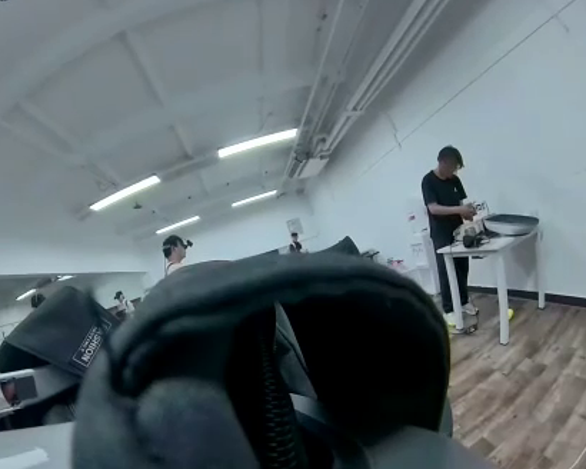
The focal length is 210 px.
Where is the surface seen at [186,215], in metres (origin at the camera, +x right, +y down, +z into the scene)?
(-2.805, -0.596, 5.341)

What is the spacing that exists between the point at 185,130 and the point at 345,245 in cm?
352.8

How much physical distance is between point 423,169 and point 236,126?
307.0 cm

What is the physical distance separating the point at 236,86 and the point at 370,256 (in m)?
3.782

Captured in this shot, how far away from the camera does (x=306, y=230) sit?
6135 mm

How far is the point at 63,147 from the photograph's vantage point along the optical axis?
2.021m

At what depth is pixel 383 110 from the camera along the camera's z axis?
3.187 metres

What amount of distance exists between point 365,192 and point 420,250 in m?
1.673

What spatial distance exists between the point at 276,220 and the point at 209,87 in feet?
12.434

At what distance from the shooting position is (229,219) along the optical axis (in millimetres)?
5715

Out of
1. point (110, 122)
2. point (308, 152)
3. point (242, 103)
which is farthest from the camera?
point (308, 152)

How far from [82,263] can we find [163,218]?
242.5 cm

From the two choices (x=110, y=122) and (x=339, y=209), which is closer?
(x=110, y=122)

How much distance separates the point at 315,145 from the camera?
170.08 inches

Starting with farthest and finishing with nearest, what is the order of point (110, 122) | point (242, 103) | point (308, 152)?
point (308, 152) → point (242, 103) → point (110, 122)

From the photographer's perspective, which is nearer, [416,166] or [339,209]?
[416,166]

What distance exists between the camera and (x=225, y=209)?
5707mm

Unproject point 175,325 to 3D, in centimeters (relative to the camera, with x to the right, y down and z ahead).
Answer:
(-3.9, 3.0, 6.1)

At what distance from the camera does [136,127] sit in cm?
265.7

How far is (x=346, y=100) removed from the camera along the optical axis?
3.551 m

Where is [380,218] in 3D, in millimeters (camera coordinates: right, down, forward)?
(1577, -317, 3937)

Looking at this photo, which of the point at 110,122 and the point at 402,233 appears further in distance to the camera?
the point at 402,233

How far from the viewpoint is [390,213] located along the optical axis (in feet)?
12.032
